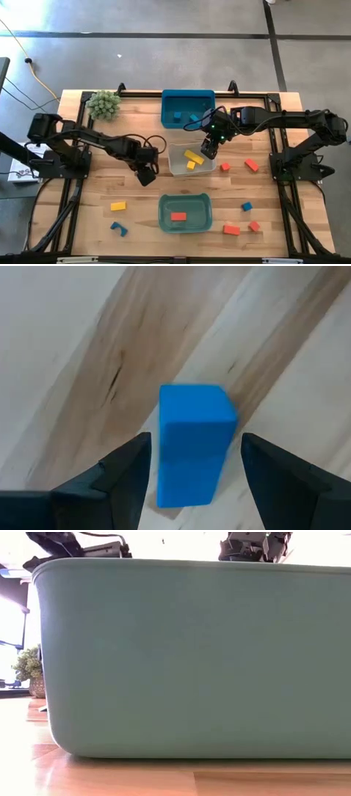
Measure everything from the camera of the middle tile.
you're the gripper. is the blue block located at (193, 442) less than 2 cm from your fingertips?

yes

